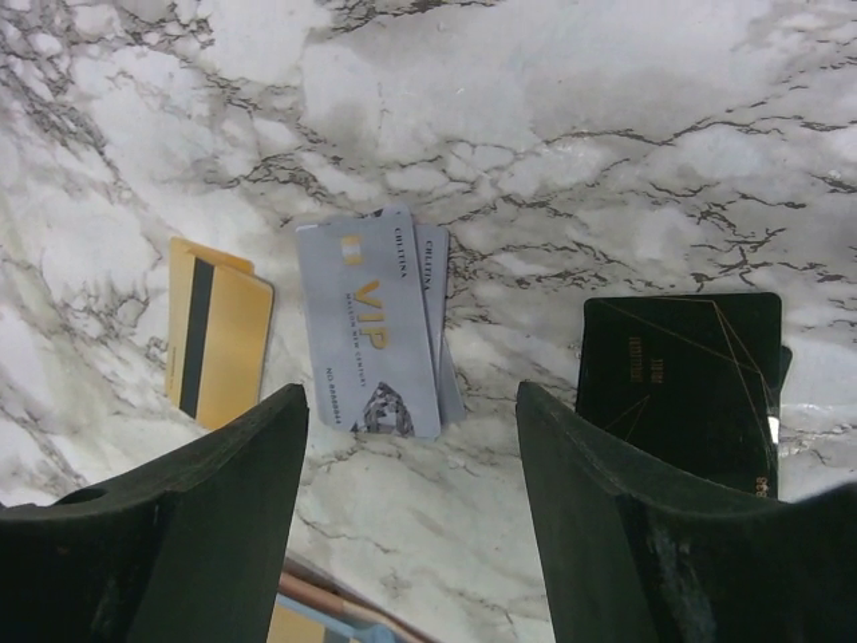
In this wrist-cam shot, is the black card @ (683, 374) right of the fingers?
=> Yes.
